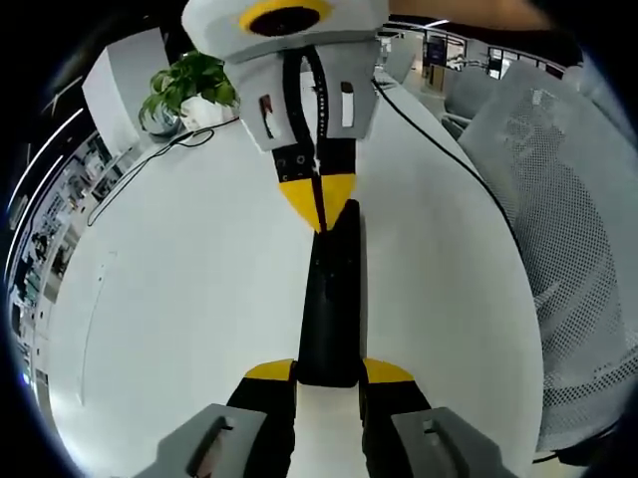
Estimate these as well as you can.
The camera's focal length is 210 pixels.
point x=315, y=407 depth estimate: 11 cm
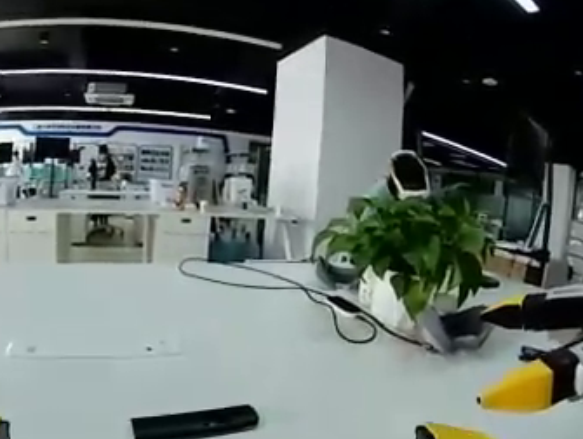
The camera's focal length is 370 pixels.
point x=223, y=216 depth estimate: 288 cm
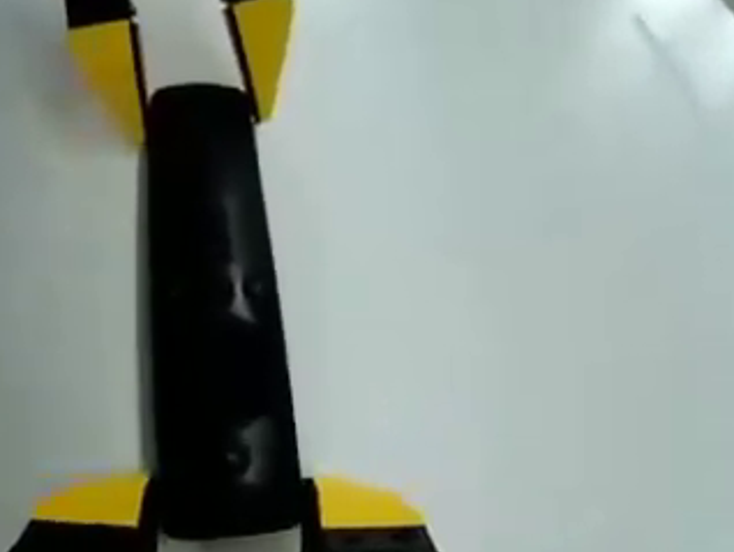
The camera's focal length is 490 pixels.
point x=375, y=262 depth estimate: 17 cm
